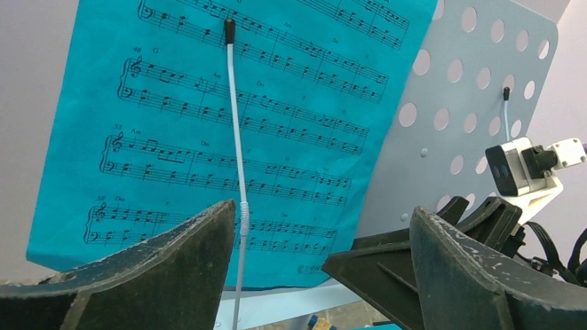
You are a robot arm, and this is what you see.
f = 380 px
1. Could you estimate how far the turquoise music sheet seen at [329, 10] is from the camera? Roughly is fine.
24 cm
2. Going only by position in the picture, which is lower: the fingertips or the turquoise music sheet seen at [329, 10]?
the fingertips
